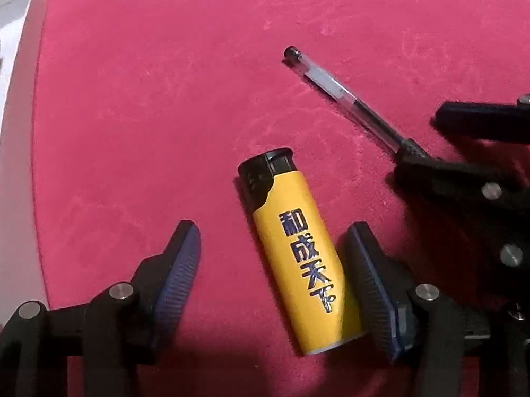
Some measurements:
object width the yellow lighter at (320, 303):
2.2 centimetres
distance camera to the yellow lighter at (320, 303):
9.1 centimetres
